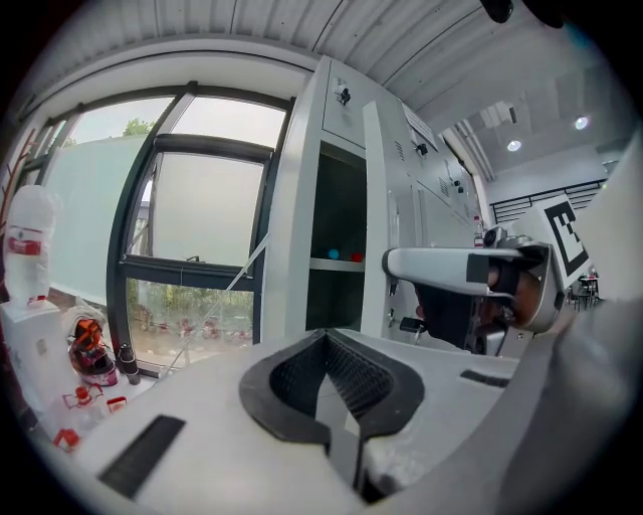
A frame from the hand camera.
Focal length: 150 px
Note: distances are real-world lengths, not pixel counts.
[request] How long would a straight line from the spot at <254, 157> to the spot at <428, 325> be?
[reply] 119.4 cm
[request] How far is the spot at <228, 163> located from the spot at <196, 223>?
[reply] 46.3 cm
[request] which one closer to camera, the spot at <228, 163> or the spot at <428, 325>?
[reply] The spot at <428, 325>
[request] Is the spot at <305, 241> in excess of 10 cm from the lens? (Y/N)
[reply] Y
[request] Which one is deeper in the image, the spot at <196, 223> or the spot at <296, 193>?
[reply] The spot at <196, 223>
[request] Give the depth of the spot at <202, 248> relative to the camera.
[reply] 80.6 cm
